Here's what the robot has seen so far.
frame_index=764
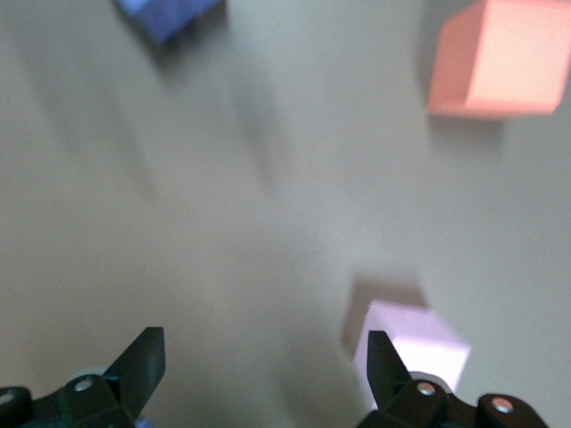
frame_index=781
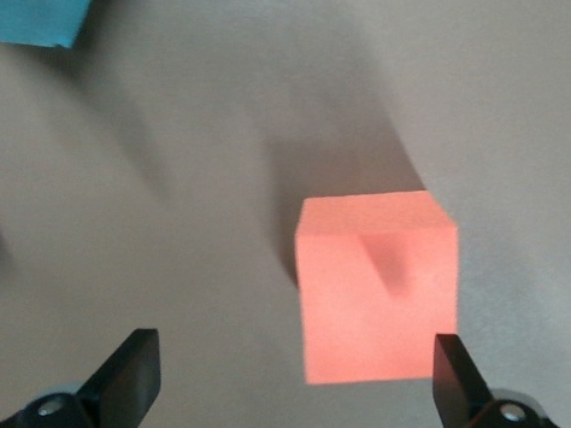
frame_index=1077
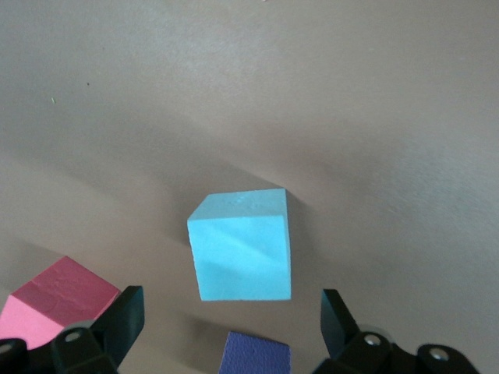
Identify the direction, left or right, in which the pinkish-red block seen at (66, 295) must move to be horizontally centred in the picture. right
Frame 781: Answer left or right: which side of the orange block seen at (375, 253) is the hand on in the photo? left
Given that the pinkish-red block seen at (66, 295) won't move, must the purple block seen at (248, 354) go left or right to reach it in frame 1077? left
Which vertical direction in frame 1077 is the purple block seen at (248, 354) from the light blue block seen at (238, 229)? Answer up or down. down
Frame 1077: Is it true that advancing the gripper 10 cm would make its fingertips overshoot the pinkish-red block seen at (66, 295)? yes
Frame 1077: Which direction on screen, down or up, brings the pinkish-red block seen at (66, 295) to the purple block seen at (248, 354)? down
